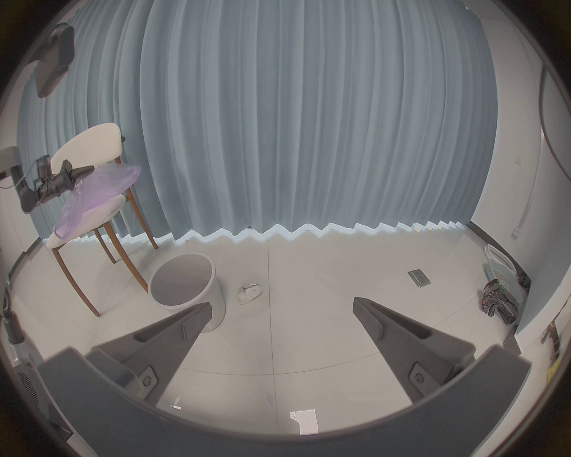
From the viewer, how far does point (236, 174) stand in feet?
2.521

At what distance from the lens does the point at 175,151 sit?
0.664 meters

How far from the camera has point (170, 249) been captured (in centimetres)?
81.7

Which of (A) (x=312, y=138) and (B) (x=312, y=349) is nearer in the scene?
(B) (x=312, y=349)

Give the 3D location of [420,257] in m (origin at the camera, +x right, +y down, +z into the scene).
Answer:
(0.809, 0.169, 0.732)

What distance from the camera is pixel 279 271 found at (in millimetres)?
705

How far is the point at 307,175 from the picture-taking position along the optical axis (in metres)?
0.779

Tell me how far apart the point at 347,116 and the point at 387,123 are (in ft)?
0.776

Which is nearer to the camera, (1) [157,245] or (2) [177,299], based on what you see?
(2) [177,299]

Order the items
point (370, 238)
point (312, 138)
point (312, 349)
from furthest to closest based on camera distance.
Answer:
point (370, 238) → point (312, 138) → point (312, 349)

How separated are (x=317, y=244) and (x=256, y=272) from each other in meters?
0.370

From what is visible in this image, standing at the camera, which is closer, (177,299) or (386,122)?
(177,299)

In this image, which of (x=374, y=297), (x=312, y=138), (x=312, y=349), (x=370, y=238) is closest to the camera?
(x=312, y=349)

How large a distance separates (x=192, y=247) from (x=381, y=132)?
1.255 metres

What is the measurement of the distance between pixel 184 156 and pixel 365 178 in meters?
0.980

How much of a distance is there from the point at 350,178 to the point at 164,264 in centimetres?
96.0

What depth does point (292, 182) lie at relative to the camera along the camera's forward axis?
30.51 inches

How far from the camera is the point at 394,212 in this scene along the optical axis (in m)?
0.939

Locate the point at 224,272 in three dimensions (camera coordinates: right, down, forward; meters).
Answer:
(-0.294, 0.206, 0.701)

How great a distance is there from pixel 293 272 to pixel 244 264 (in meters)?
0.245

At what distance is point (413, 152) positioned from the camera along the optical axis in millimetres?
706

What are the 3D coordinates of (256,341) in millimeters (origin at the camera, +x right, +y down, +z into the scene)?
(-98, 380, 451)

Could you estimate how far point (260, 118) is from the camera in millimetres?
599
